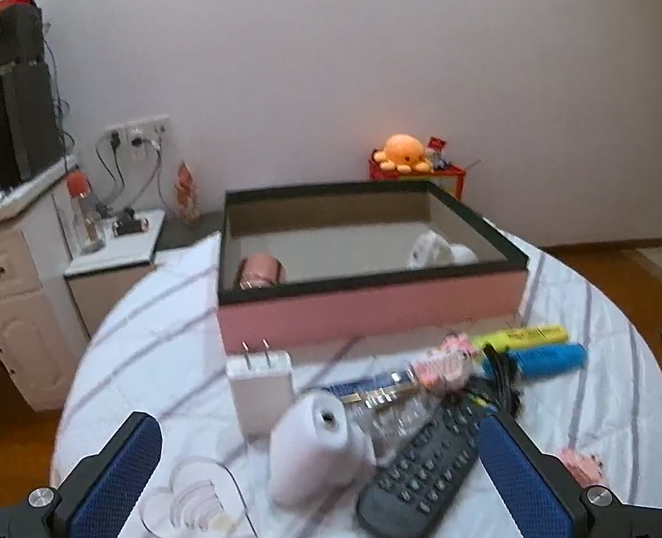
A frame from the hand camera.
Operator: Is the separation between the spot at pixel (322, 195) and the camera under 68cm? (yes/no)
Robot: yes
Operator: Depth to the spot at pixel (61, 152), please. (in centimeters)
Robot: 104.5
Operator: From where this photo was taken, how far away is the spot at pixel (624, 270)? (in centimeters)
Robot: 192.2
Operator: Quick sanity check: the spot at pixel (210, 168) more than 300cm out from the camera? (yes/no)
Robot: no
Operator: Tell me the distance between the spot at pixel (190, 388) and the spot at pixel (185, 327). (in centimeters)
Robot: 7.7
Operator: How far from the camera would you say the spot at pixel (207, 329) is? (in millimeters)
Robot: 320
